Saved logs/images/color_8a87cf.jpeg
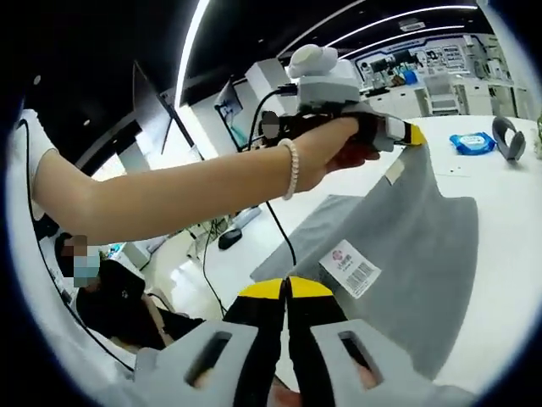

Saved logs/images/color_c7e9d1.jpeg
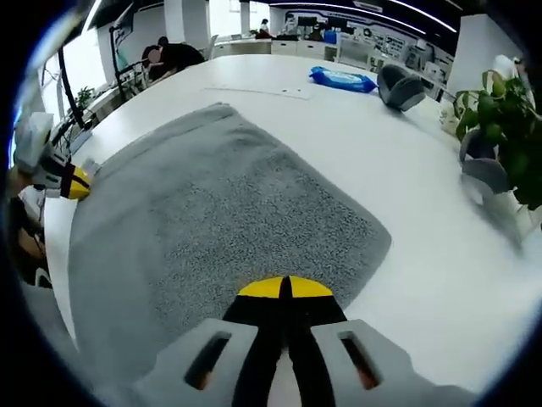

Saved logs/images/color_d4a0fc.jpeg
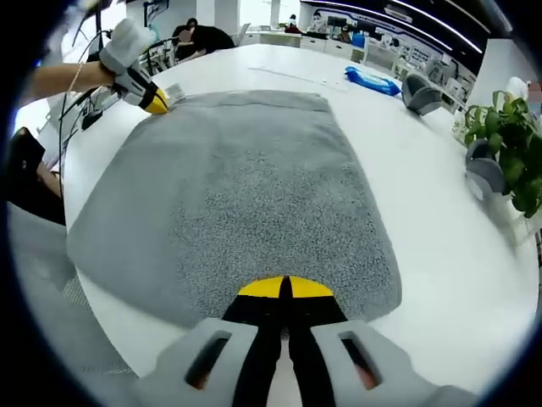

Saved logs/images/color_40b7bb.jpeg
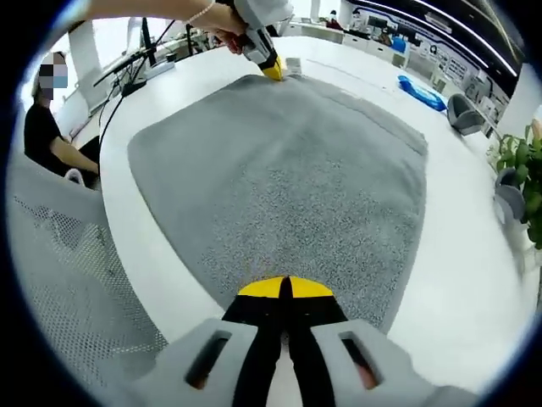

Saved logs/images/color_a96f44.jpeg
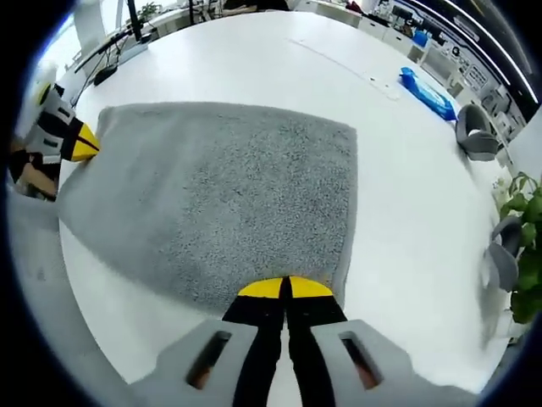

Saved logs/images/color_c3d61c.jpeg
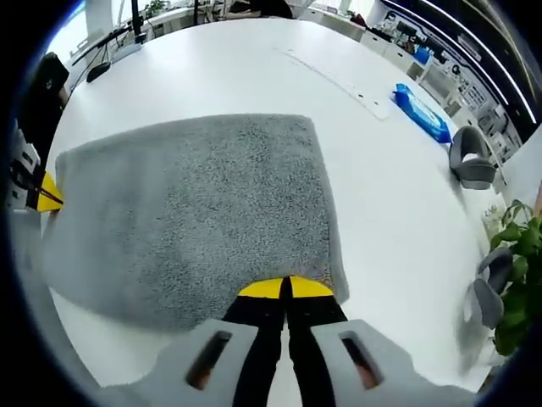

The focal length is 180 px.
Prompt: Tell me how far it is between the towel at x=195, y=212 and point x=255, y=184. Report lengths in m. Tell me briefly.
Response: Around 0.05 m, point to point.

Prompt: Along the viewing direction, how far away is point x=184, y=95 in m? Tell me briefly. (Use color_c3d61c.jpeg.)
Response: Approximately 0.19 m.

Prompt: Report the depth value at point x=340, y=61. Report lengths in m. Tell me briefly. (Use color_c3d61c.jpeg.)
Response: Somewhere near 0.33 m.

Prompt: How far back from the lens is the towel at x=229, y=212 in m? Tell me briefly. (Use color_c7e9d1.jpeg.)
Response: Roughly 0.15 m from the viewpoint.

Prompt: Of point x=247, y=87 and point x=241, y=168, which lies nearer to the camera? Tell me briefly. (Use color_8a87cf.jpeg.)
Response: That's point x=241, y=168.

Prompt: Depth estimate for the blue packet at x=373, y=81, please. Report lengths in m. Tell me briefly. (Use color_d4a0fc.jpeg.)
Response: Roughly 0.39 m.

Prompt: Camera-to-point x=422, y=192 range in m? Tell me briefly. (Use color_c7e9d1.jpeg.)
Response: Around 0.18 m.

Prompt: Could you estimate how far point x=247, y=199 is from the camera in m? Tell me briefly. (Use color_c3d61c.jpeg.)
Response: Close to 0.13 m.

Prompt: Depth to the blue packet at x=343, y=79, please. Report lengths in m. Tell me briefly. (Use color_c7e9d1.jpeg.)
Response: I'd estimate 0.37 m.

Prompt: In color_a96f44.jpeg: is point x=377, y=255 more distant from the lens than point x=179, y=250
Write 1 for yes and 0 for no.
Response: 1

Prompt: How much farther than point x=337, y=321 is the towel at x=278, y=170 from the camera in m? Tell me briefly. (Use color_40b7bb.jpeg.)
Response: By about 0.11 m.

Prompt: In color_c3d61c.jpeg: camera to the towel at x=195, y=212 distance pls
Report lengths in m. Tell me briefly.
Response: About 0.12 m from the camera.

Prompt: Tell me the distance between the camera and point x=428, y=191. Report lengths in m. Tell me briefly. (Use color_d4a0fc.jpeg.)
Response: 0.19 m.

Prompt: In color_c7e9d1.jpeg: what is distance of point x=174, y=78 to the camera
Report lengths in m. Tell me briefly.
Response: Point x=174, y=78 sits about 0.55 m away.

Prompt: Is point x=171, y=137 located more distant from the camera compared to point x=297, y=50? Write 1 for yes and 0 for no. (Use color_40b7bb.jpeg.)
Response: 0

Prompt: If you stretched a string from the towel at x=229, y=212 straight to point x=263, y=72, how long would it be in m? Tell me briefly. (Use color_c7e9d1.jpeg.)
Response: I get 0.51 m.

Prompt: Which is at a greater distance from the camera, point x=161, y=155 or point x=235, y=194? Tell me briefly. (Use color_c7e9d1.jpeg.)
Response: Point x=161, y=155 is farther.

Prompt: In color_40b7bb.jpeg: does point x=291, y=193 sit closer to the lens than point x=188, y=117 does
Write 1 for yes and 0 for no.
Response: 1

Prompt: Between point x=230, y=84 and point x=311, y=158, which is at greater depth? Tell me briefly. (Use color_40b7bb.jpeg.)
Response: I'd go with point x=230, y=84.

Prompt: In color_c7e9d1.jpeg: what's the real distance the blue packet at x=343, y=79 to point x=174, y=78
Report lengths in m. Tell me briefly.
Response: Just about 0.68 m.

